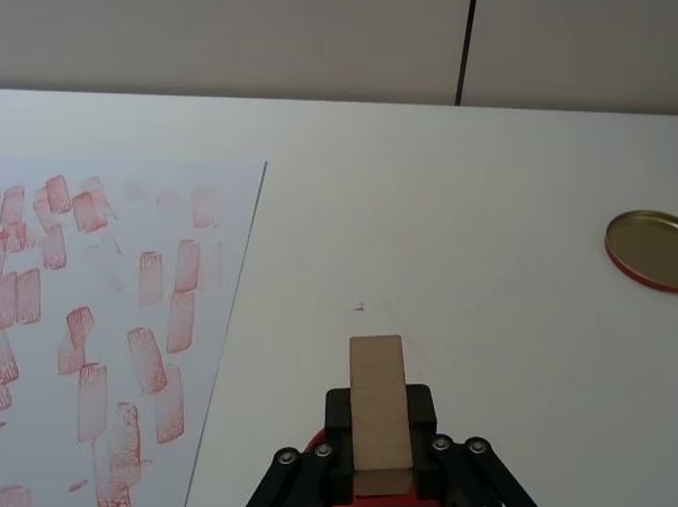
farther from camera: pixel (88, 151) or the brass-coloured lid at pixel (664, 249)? Pixel (88, 151).
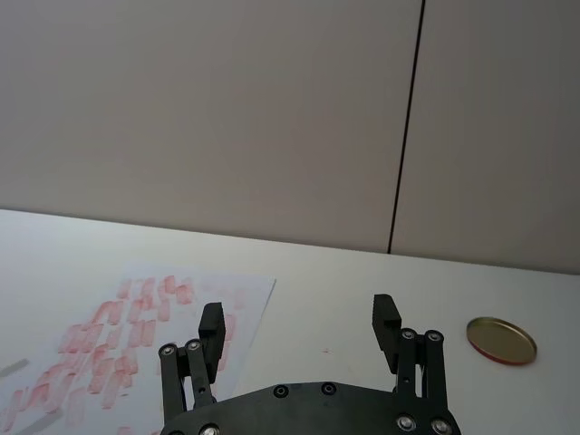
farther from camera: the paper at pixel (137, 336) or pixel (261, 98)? Pixel (261, 98).
